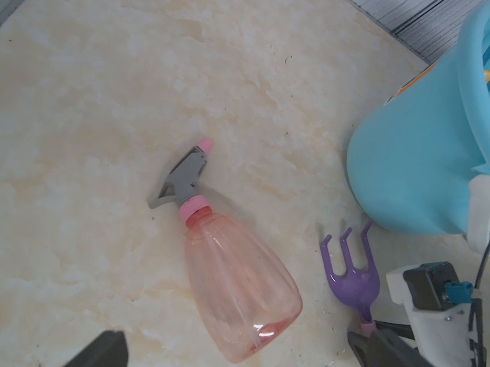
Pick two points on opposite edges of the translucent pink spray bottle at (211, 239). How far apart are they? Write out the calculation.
Real span ≈ 17.3 cm
Opposite edges: (170, 171), (271, 340)
Span in the image = √((271 − 170)² + (340 − 171)²) = 197 px
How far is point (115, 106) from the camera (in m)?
0.28
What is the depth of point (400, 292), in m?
0.23
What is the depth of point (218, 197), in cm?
29.5
